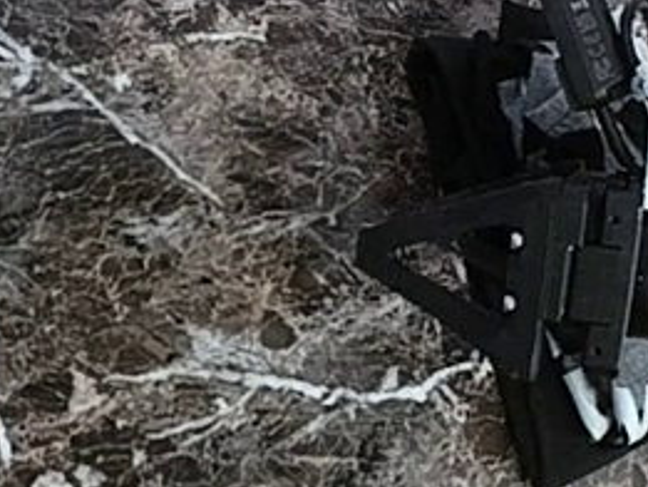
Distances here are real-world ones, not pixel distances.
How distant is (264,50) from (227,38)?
0.063 ft

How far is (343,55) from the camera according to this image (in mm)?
408

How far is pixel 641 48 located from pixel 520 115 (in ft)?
0.369

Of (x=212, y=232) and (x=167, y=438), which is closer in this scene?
(x=167, y=438)

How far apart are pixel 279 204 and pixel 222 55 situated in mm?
70

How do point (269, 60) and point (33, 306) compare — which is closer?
point (33, 306)

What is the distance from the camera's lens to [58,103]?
309 mm

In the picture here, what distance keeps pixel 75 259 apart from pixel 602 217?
184 mm

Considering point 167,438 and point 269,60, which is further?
point 269,60

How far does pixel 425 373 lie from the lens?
1.235 ft

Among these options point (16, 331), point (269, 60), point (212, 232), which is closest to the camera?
point (16, 331)

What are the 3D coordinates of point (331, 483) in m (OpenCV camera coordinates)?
(0.004, 0.095, 0.331)

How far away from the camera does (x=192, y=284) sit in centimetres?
32.1

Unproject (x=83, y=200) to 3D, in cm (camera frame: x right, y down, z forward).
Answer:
(-8.8, -1.6, 30.4)

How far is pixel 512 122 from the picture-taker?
42.2 cm

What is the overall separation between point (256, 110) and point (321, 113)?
0.035 metres

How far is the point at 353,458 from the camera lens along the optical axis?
1.116ft

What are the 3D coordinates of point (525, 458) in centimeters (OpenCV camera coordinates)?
(9.8, 10.2, 39.4)

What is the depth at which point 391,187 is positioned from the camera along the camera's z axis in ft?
1.305

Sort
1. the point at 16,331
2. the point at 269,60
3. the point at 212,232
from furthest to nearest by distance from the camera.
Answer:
the point at 269,60, the point at 212,232, the point at 16,331

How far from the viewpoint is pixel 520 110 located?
41.7 cm

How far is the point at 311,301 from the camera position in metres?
0.351

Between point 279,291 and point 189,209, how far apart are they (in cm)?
4.9
